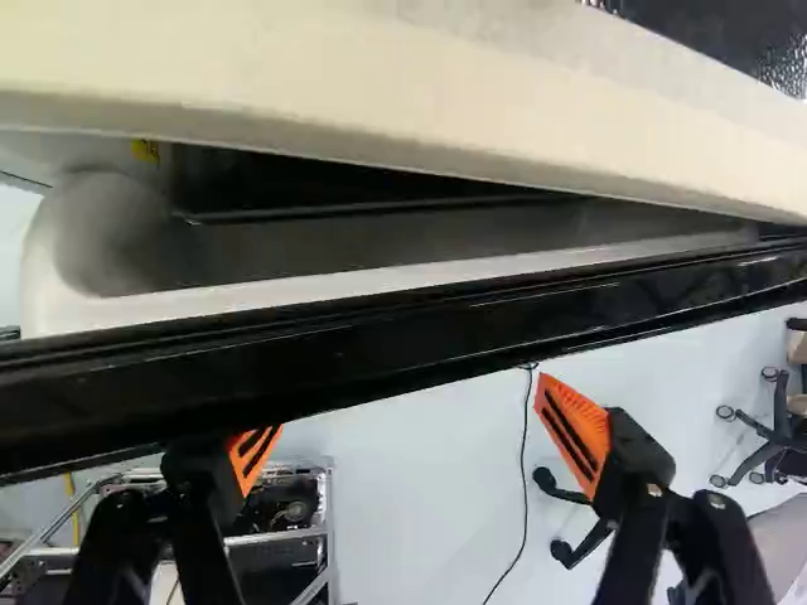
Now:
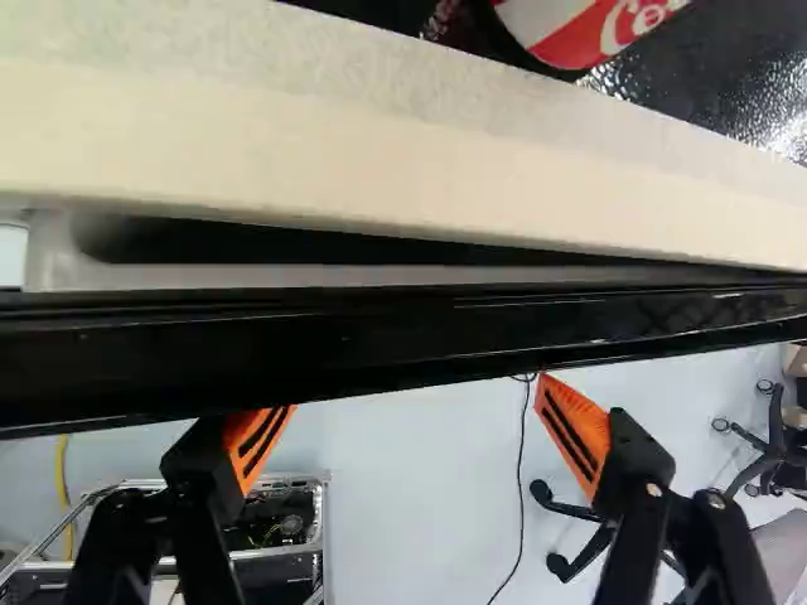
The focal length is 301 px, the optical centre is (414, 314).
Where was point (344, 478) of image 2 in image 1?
[350, 466]
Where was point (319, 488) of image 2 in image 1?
[323, 475]
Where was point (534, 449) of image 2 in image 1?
[537, 436]
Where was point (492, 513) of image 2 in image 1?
[496, 500]
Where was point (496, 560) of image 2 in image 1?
[500, 547]
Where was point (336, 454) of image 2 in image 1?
[339, 442]
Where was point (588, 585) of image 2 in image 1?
[592, 572]
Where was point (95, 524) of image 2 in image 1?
on the gripper
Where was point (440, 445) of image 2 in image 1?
[443, 433]
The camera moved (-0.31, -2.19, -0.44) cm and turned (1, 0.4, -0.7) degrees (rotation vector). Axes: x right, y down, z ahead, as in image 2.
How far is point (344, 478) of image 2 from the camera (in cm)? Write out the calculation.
Match in image 1: (350, 466)
Lens distortion: small
Corrected for the turn = (350, 466) rotated by (-1, -0.4, 0.7) degrees = (345, 472)
Shift in y = 472 - 478 = -6 px, too small to triangulate
Depth ≈ 93.2 cm
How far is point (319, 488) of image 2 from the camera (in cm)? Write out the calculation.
Match in image 1: (323, 475)
Lens distortion: small
Corrected for the turn = (323, 475) rotated by (-1, -0.4, 0.7) degrees = (318, 481)
Shift in y = 481 - 488 = -7 px, too small to triangulate
Depth ≈ 81.5 cm
